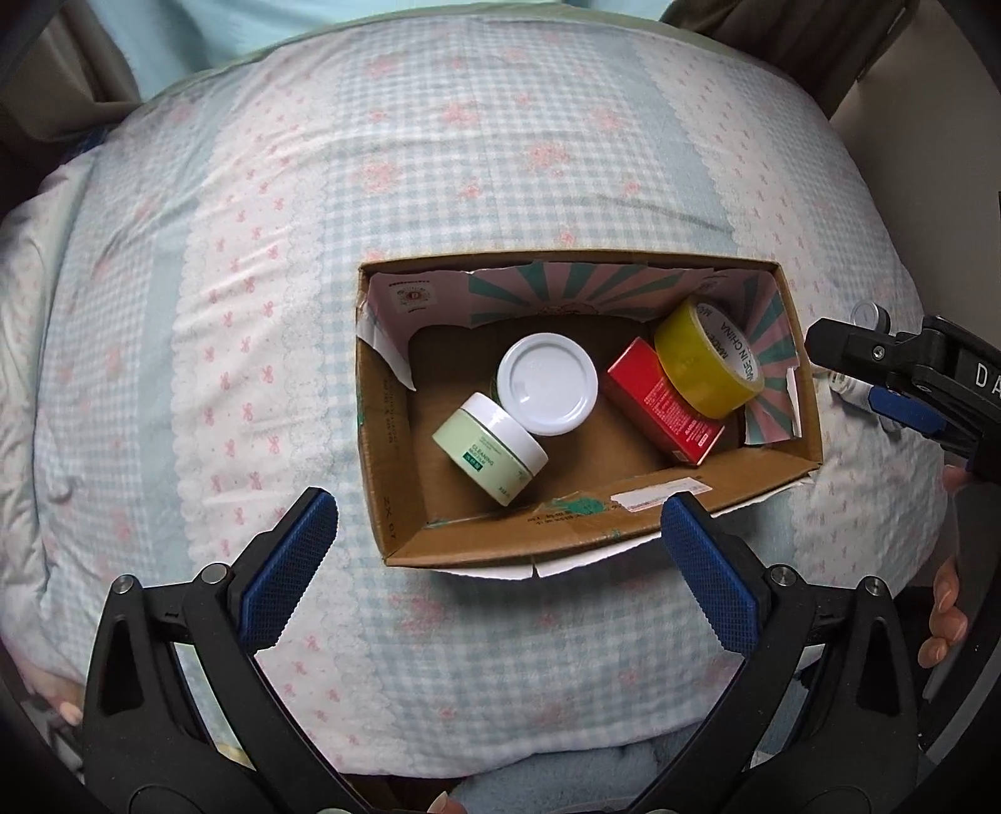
> Starting your eye at the white-lidded jar near (548, 382) in the image and moving it to the yellow tape roll, does your gaze move left or right?
Right
> For a vector drawn from the yellow tape roll to the white-lidded jar near (548, 382) in image coordinates, does its horizontal component point left or right?
Left
> If the robot kept only the right half of the image, would the red box near (664, 401) still be visible?
Yes
> Panning which way, right or left, would be a mistake if you want the red box near (664, 401) centred in the shot?
Left
